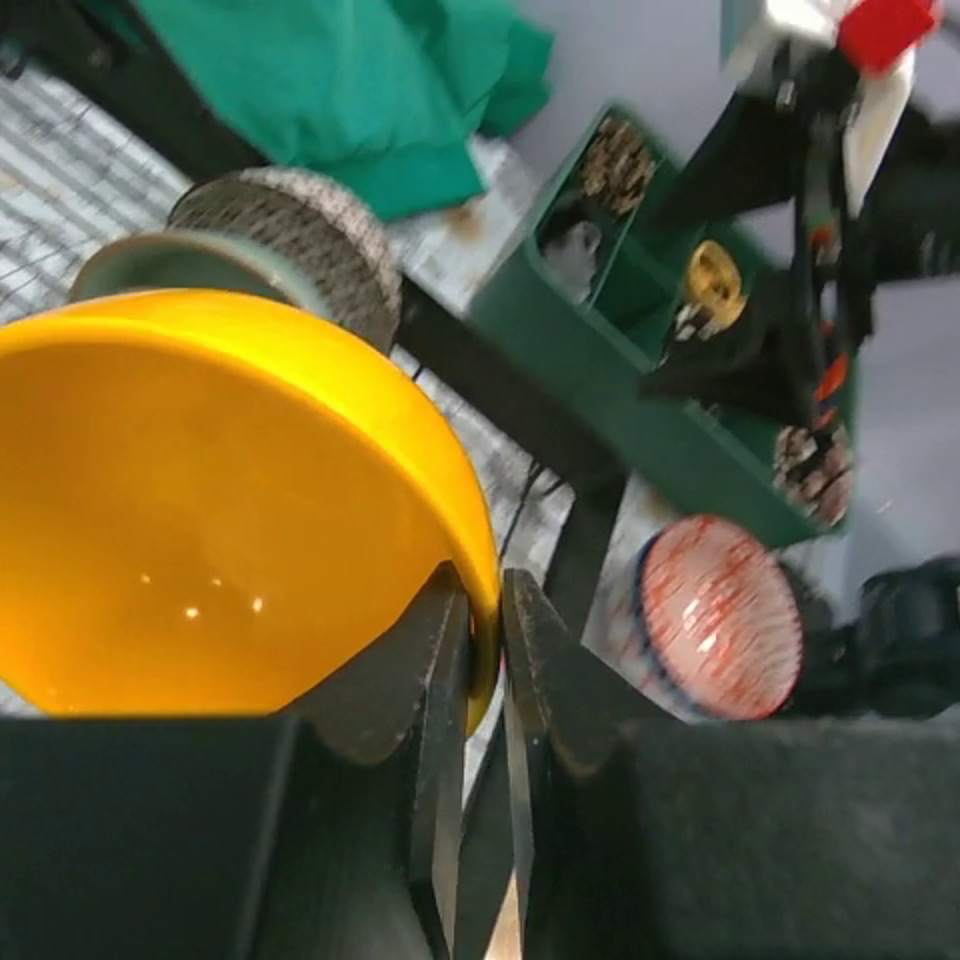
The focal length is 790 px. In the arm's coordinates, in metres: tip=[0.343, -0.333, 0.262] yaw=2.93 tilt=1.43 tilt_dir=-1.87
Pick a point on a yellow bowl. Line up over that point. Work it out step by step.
Yellow bowl: at (169, 499)
Going straight down, the gripper lands at: (163, 771)
Offset right in the image: about -0.052 m
Offset up in the image: about 0.023 m
Image right, in the arm's axes = (cos(yaw), sin(yaw)) = (cos(2.93), sin(2.93)) = (-0.978, 0.210)
Image up, in the arm's axes = (-sin(yaw), cos(yaw)) = (-0.210, -0.978)
Move = offset right * image right + offset up * image up = -0.052 * (-0.978, 0.210) + 0.023 * (-0.210, -0.978) = (0.046, -0.033) m
New position = tip + move = (0.343, -0.333) + (0.046, -0.033) = (0.389, -0.366) m
Distance to move = sqrt(0.046^2 + (-0.033)^2) = 0.057 m
Lined up before moving (within 0.02 m)? 0.057 >= 0.02, so no
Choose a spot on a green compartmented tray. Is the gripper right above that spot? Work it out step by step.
Green compartmented tray: at (591, 351)
Going straight down, the gripper lands at: (163, 771)
Offset right in the image: about 0.186 m
Offset up in the image: about 0.261 m
Image right, in the arm's axes = (cos(yaw), sin(yaw)) = (cos(2.93), sin(2.93)) = (-0.978, 0.210)
Image up, in the arm's axes = (-sin(yaw), cos(yaw)) = (-0.210, -0.978)
Move = offset right * image right + offset up * image up = 0.186 * (-0.978, 0.210) + 0.261 * (-0.210, -0.978) = (-0.237, -0.216) m
New position = tip + move = (0.343, -0.333) + (-0.237, -0.216) = (0.106, -0.549) m
Distance to move = sqrt((-0.237)^2 + (-0.216)^2) = 0.321 m
Lined up (within 0.02 m)? 0.321 >= 0.02, so no
